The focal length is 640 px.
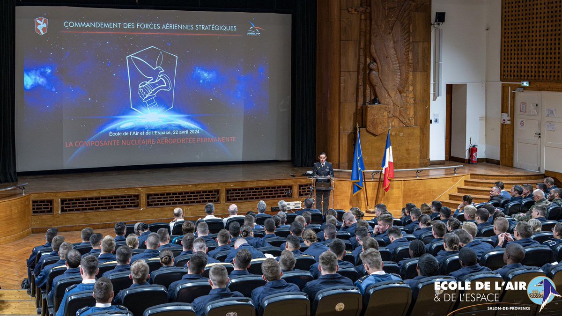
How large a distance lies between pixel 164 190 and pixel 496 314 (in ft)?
24.6

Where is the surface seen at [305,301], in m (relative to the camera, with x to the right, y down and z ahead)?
(0.18, 1.06, 4.74)

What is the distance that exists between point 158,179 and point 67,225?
75.3 inches

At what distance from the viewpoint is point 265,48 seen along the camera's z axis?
13.6 m

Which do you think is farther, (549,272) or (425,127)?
(425,127)

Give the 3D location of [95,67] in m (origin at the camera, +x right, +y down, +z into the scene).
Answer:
(-3.61, -1.77, 12.43)

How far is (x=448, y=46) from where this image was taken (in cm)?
1465

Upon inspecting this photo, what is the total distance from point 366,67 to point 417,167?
2423mm

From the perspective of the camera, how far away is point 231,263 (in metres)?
6.05

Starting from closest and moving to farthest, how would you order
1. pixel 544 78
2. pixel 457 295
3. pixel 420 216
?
pixel 457 295
pixel 420 216
pixel 544 78

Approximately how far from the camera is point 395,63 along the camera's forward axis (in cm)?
1332

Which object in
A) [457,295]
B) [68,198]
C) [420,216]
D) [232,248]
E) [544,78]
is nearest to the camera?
[457,295]

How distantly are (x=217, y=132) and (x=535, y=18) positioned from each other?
7154 millimetres

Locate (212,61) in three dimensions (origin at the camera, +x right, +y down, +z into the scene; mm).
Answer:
(-1422, -2010, 13227)

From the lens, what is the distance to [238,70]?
13.5 metres

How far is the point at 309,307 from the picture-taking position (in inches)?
188

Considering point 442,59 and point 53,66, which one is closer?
point 53,66

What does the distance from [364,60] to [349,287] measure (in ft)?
29.3

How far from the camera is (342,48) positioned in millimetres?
13109

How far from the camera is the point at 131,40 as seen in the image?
497 inches

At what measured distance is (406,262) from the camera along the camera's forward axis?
5.90 meters

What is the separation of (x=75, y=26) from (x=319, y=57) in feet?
16.3

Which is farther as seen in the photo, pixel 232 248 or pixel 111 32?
pixel 111 32
